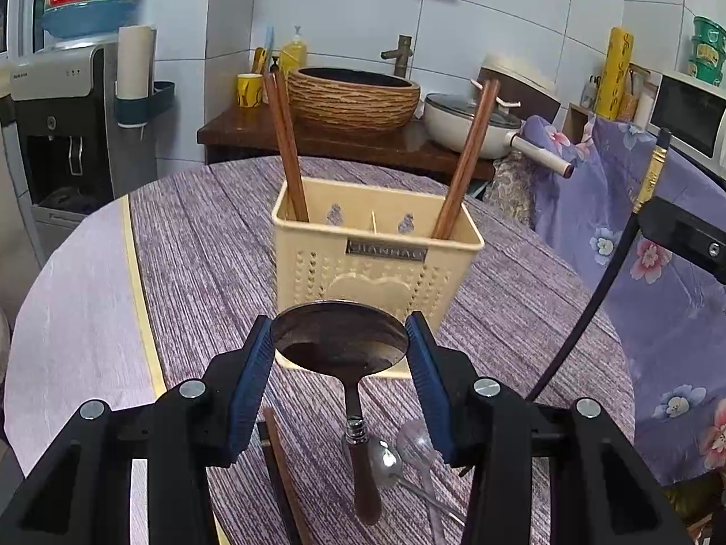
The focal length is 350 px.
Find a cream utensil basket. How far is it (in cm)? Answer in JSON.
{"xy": [375, 259], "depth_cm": 22.8}
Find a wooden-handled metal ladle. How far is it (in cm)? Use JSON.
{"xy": [341, 337], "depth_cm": 11.1}
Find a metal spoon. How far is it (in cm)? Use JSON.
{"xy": [385, 463], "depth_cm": 21.8}
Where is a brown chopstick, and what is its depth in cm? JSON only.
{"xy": [290, 488], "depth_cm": 19.9}
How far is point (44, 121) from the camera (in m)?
0.596
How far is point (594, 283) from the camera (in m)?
0.819
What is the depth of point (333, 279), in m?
0.239
